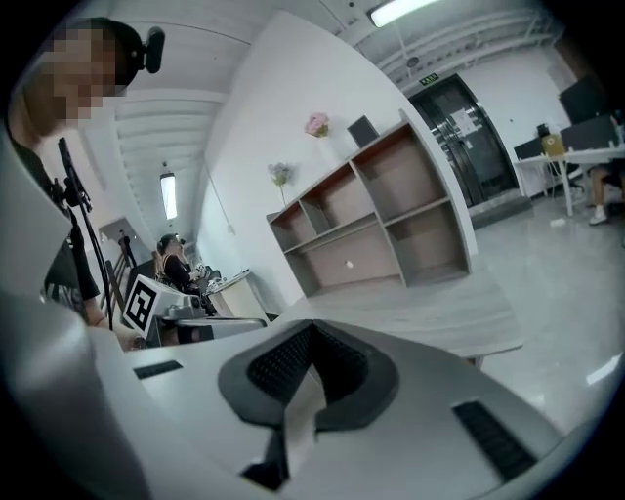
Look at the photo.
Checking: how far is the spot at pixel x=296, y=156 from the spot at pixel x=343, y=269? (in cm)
About 71.3 centimeters.
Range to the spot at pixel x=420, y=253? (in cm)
Roughly 55.1 centimeters.
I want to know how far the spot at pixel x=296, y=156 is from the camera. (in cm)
About 78.2 centimeters from the camera.
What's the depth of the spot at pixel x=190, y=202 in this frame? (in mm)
That's 2460 millimeters.
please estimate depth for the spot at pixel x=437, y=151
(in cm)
39.2 centimeters from the camera.
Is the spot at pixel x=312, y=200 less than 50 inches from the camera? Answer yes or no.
yes
